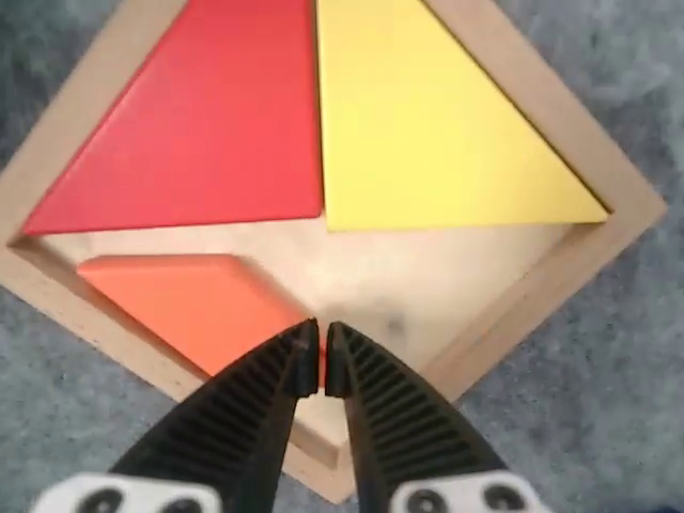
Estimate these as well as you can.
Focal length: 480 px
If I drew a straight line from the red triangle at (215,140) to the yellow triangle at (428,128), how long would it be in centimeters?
4.7 cm.
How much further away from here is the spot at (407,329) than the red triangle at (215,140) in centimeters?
2.5 cm.
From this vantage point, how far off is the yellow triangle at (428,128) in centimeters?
10.8 cm.
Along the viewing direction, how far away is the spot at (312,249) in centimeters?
12.4 cm.
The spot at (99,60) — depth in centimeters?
10.1 cm.
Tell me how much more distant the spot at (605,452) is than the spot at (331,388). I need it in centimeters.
4.0 cm.
